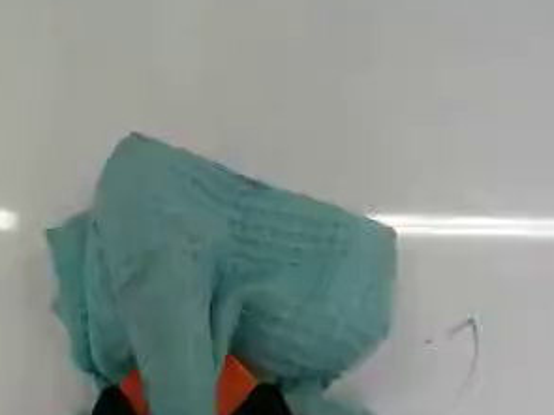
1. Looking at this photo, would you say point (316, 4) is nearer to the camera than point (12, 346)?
no
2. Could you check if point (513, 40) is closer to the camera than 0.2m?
no
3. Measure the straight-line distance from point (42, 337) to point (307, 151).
Looks like 0.172m.
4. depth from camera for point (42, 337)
The camera is 0.193m from point (42, 337).
